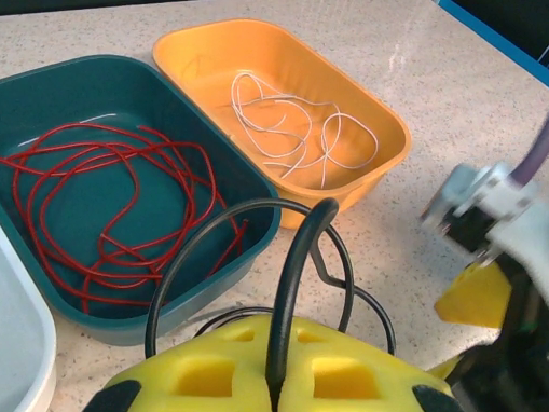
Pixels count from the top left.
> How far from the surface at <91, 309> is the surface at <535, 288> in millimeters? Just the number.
265
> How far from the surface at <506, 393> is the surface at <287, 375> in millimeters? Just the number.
149
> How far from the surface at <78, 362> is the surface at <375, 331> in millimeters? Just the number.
211
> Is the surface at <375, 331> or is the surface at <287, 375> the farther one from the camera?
surface at <375, 331>
